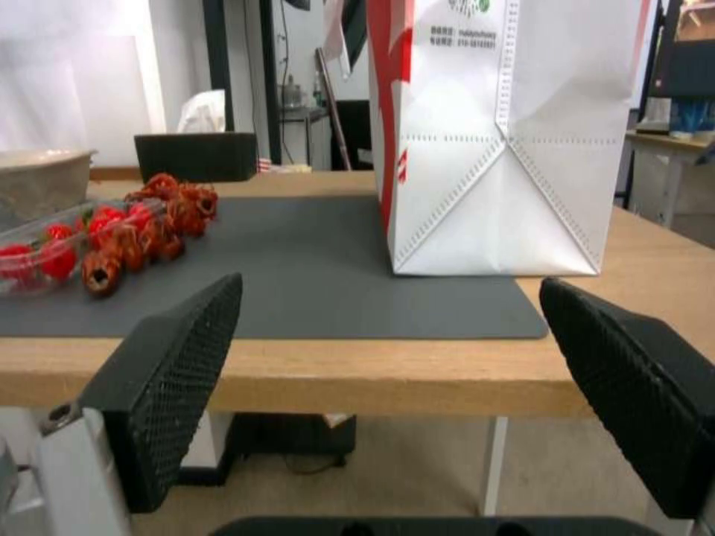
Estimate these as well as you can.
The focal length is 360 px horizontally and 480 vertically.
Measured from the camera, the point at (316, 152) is 225 centimetres away.
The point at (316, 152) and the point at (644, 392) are 227 centimetres apart.
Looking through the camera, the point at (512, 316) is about 28 centimetres away.
